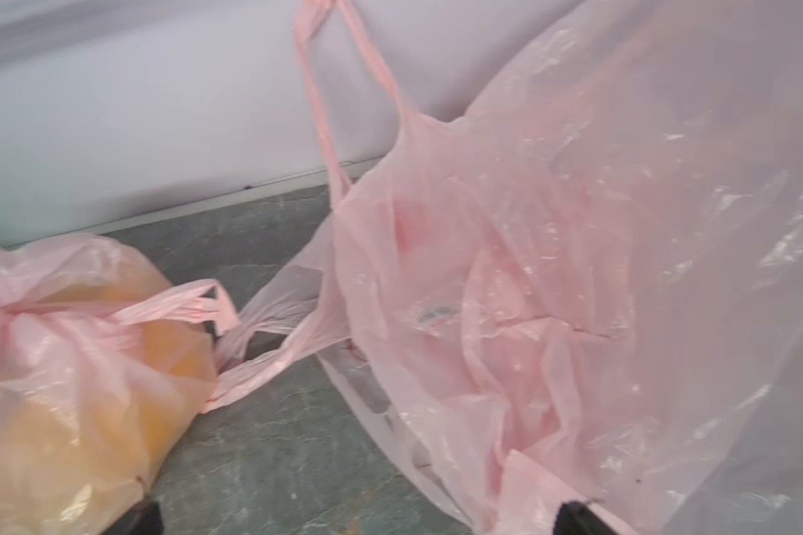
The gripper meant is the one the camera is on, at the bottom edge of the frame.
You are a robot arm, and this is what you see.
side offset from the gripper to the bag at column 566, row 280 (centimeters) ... 13.5 to the right
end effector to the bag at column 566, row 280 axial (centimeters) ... 18.6
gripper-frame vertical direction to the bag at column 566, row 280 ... down
